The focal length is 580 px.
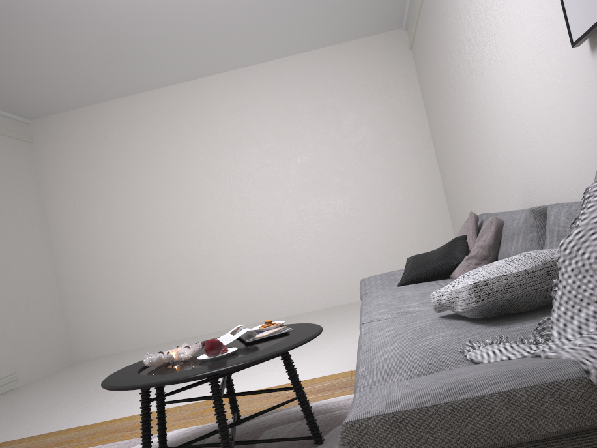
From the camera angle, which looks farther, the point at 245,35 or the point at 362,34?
the point at 362,34

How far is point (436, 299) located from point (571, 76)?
1316 mm

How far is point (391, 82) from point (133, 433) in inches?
210

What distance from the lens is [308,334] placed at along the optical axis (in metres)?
2.38

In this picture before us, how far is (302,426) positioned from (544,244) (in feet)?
4.34

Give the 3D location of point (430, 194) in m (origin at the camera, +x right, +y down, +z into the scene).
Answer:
(1.63, -0.36, 7.09)

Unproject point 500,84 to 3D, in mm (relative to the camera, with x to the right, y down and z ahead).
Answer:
(1292, -891, 3632)

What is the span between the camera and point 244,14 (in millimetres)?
5790

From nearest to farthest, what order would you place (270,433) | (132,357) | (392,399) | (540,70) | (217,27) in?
(392,399), (270,433), (540,70), (217,27), (132,357)

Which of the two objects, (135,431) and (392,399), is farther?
(135,431)

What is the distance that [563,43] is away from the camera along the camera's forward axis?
2.53 m

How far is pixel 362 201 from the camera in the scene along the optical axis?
719 cm

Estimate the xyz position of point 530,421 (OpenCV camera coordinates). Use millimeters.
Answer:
(374, 317, 918)

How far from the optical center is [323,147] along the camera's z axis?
7258 mm

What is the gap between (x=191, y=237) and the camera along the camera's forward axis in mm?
7443

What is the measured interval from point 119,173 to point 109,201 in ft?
1.24

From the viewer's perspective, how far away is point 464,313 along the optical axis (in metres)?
1.78

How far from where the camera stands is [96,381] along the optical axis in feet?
18.0

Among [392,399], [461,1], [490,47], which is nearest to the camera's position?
[392,399]

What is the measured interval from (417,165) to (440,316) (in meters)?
5.30

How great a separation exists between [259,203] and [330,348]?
3.22m

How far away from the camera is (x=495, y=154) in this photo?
13.7ft

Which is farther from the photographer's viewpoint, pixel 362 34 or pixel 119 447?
pixel 362 34
